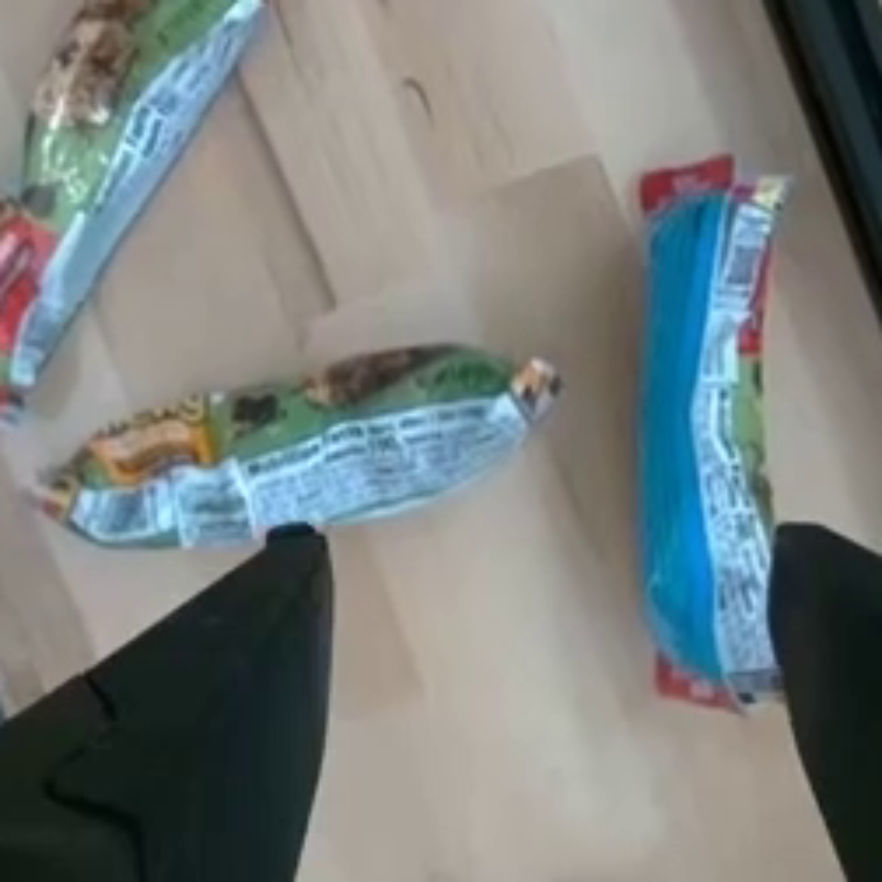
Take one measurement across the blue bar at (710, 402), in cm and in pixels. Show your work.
True size ≈ 12.2 cm
Endpoints: (706, 701), (713, 187)
Size in pixels = √((713 - 706)² + (701 - 187)²) = 514 px
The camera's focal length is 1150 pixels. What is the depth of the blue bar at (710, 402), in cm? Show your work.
Depth = focal length × true size / size in pixels = 1150 × 12.2 / 514 = 27.3 cm
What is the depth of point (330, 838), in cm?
28.4
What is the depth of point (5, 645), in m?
0.280
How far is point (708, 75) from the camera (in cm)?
28.7
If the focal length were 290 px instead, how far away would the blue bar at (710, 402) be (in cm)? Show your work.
Depth = focal length × true size / size in pixels = 290 × 12.2 / 514 = 6.9 cm
